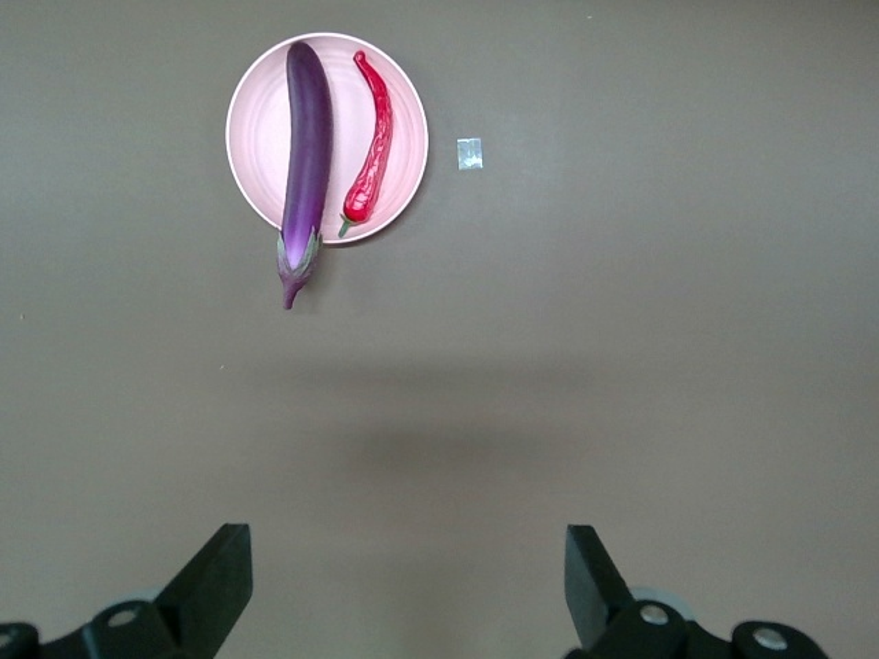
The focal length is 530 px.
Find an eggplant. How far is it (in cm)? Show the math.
Location: (300, 239)
Opposite edges: (301, 286), (311, 48)
Span in the image = √((311 − 301)² + (286 − 48)²) = 238 px
Real span ≈ 22.6 cm
Distance from the camera = focal length × real span ÷ span in the image = 530 × 22.6 ÷ 238 = 50.3 cm
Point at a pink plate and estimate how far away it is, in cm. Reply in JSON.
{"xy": [257, 122], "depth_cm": 53.0}
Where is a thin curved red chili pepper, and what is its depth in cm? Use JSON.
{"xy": [361, 198], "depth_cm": 53.2}
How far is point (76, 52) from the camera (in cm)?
53.4
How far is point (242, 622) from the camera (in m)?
0.626
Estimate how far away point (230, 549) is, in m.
0.136
